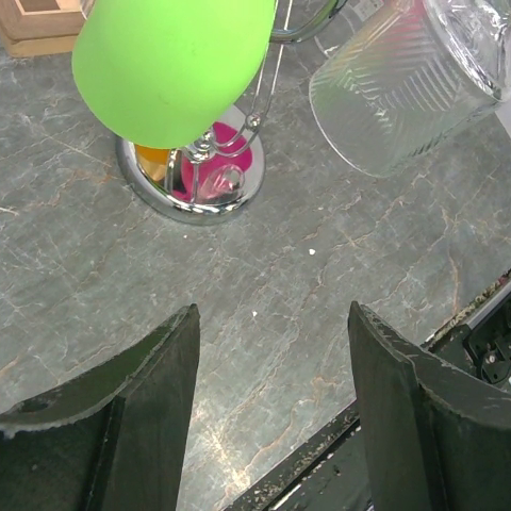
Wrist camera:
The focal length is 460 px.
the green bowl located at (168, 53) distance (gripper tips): 122 mm
